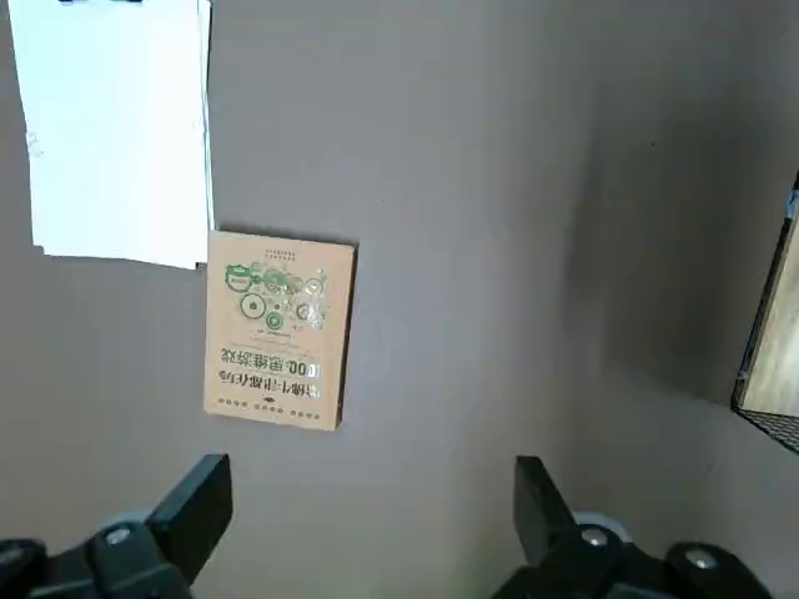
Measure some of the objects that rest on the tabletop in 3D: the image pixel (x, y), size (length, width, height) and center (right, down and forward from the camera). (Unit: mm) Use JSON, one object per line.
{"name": "tan book", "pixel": [279, 308], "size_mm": [228, 173, 16], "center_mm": [-149, 40, 589]}

